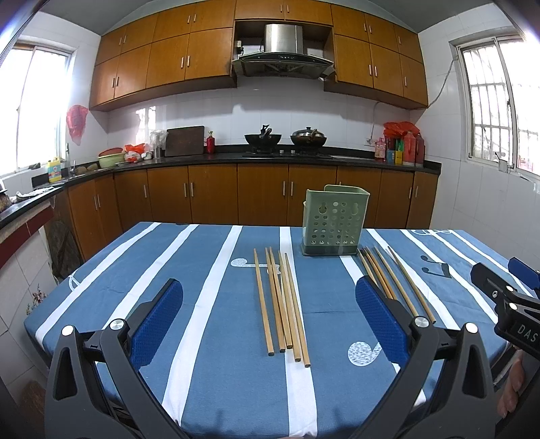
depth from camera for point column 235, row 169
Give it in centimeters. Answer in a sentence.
Point column 235, row 169 lies at roughly 148.9 cm from the camera.
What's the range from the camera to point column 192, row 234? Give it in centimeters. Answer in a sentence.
The distance between the lens and point column 192, row 234 is 52.1 cm.
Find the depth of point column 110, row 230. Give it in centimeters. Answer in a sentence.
Seen from the camera, point column 110, row 230 lies at a depth of 141.5 cm.
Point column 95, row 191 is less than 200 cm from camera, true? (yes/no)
Yes
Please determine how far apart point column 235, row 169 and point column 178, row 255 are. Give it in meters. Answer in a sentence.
The real-world distance between point column 235, row 169 and point column 178, row 255 is approximately 1.156 m.
